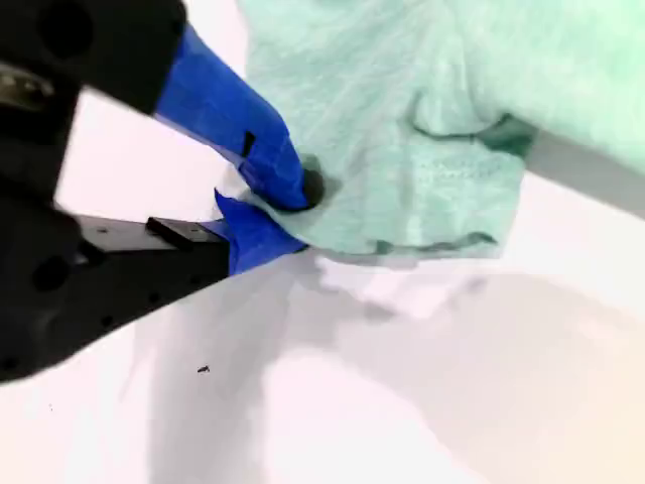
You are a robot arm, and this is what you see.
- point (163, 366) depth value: 17 centimeters
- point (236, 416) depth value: 14 centimeters
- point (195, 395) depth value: 15 centimeters
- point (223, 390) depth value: 15 centimeters
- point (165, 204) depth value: 18 centimeters
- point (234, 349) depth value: 15 centimeters
